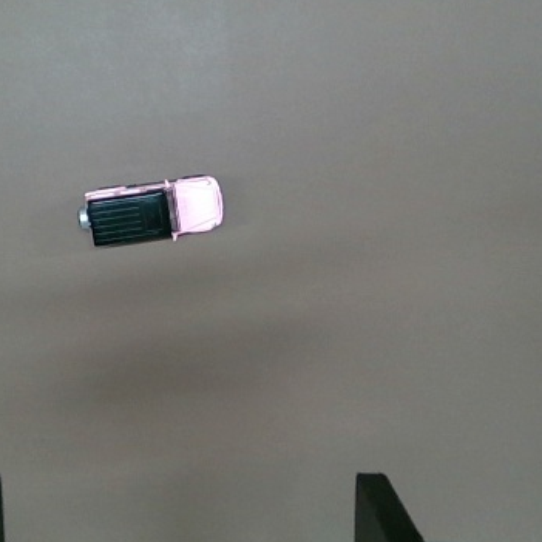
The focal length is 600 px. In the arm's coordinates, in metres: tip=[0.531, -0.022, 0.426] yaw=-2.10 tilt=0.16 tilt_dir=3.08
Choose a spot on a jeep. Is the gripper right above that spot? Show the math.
Jeep: at (155, 212)
Where the gripper would land: (175, 226)
Error right in the picture ≈ -0.018 m
Error up in the picture ≈ 0.015 m
Picture right, in the arm's axes = (cos(yaw), sin(yaw)) = (cos(-2.10), sin(-2.10)) = (-0.505, -0.863)
Picture up, in the arm's axes = (-sin(yaw), cos(yaw)) = (0.863, -0.505)
Move = error right × picture right + error up × picture up = -0.018 × (-0.505, -0.863) + 0.015 × (0.863, -0.505) = (0.022, 0.008) m
New position = tip + move = (0.531, -0.022) + (0.022, 0.008) = (0.553, -0.014) m
Length of the move = √(0.022² + 0.008²) = 0.023 m
Lined up (within 0.02 m)? 0.023 ≥ 0.02, so no
